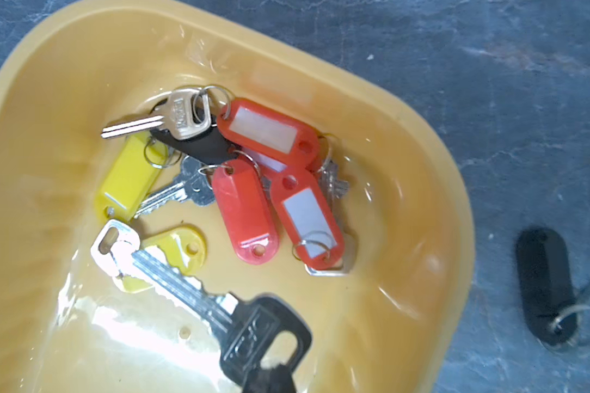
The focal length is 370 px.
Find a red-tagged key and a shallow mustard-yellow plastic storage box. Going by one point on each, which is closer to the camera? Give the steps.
Red-tagged key: pixel (237, 181), depth ≈ 16.7 cm
Shallow mustard-yellow plastic storage box: pixel (55, 385), depth ≈ 18.7 cm
Compare the depths: 16.7 < 18.7
Closer to the camera: red-tagged key
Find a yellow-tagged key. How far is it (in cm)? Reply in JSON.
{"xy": [182, 243], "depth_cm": 17.9}
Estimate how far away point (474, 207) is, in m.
0.174
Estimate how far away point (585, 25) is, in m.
0.171
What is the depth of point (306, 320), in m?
0.177
